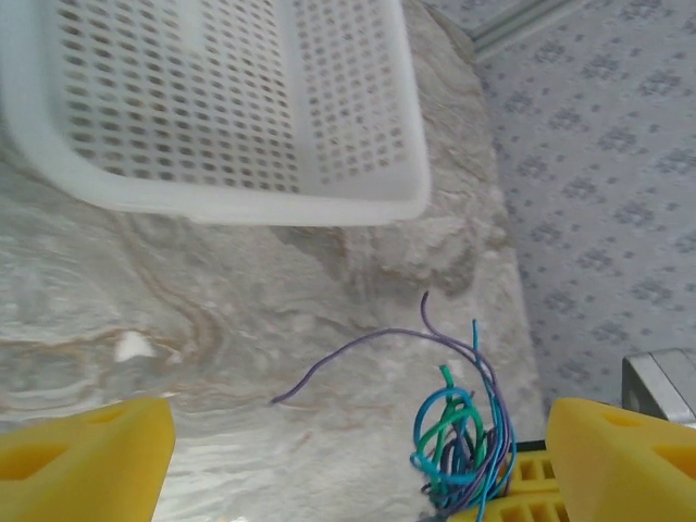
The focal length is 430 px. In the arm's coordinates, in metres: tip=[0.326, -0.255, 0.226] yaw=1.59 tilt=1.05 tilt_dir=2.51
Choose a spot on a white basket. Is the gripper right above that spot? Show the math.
White basket: pixel (213, 111)
Going straight down, the gripper lands at: (86, 407)
Error right in the picture: about 0.044 m
Error up in the picture: about 0.208 m
Picture right, in the arm's axes = (cos(yaw), sin(yaw)) = (cos(1.59), sin(1.59)) = (-0.019, 1.000)
Picture up, in the arm's axes = (-sin(yaw), cos(yaw)) = (-1.000, -0.019)
Move = error right * picture right + error up * picture up = 0.044 * (-0.019, 1.000) + 0.208 * (-1.000, -0.019) = (-0.209, 0.040) m
Target = tip + move = (0.326, -0.255) + (-0.209, 0.040) = (0.117, -0.215) m
Distance to move = sqrt((-0.209)^2 + 0.040^2) = 0.213 m
Lined up (within 0.02 m)? 0.213 >= 0.02, so no
